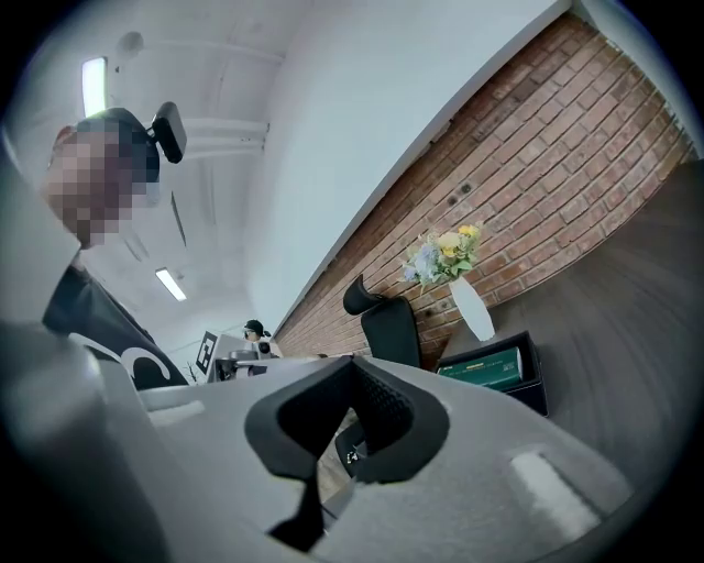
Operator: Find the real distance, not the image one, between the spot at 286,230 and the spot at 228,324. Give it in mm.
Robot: 2978 mm
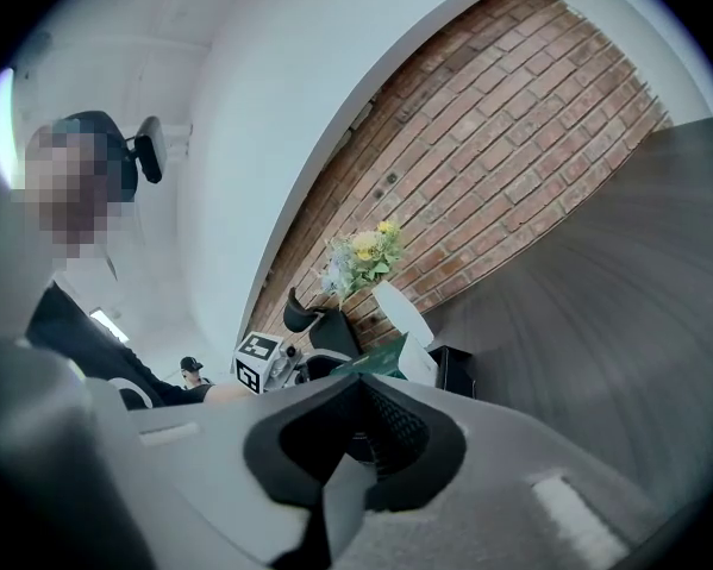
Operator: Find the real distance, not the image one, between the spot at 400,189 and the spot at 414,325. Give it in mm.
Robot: 413 mm
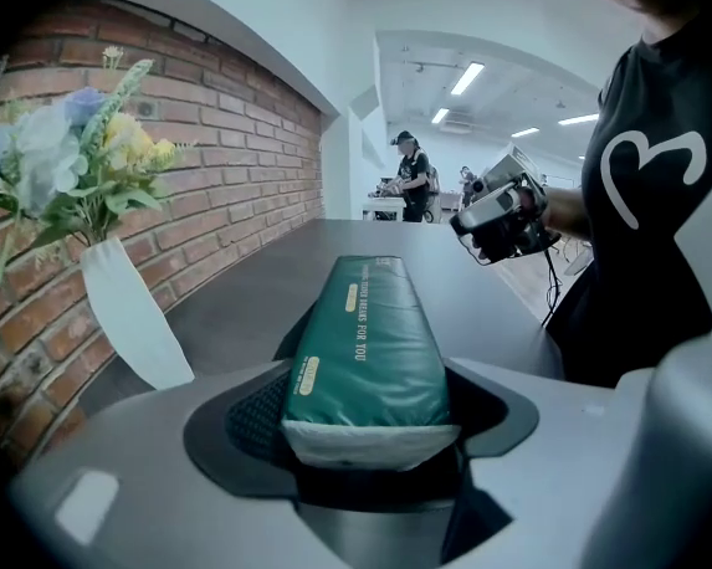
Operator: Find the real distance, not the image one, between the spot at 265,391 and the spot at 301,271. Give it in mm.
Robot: 431 mm
